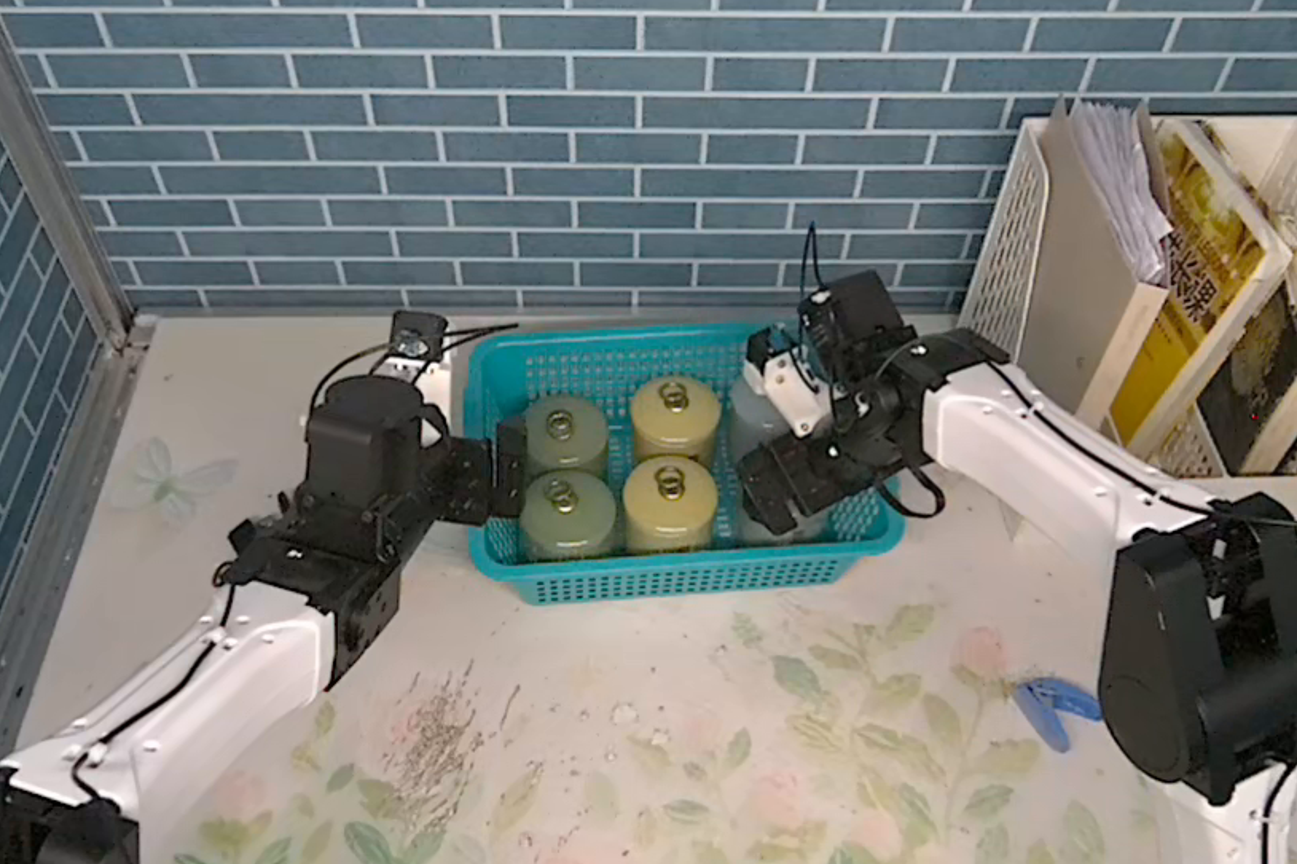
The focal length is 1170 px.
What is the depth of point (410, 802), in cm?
90.3
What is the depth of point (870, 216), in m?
1.177
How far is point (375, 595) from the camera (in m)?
0.652
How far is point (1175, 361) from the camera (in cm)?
100.4
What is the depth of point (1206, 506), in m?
0.586
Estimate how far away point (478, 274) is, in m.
1.248
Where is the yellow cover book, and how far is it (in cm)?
(1226, 247), 94.6 cm
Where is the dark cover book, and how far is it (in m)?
(1294, 340), 0.954 m
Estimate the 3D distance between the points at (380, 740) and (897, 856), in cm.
41.1
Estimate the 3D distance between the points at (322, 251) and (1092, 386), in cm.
75.6
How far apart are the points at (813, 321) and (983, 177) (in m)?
0.416
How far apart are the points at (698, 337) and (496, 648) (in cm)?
33.5
